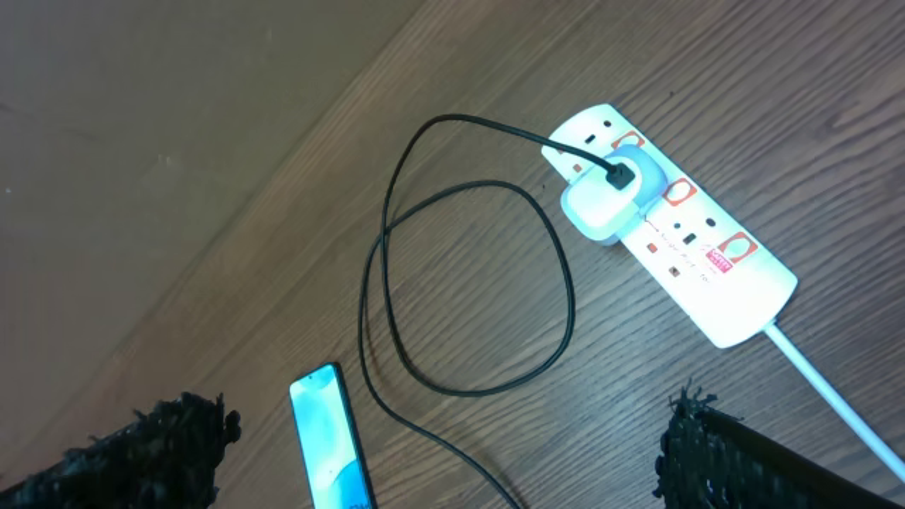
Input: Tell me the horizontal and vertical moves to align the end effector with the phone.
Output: Relative to where the gripper currently aims, the phone lies 13.0 cm to the left and 29.0 cm down.
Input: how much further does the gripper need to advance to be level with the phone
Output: To be level with the phone, the gripper must still advance 28.8 cm.
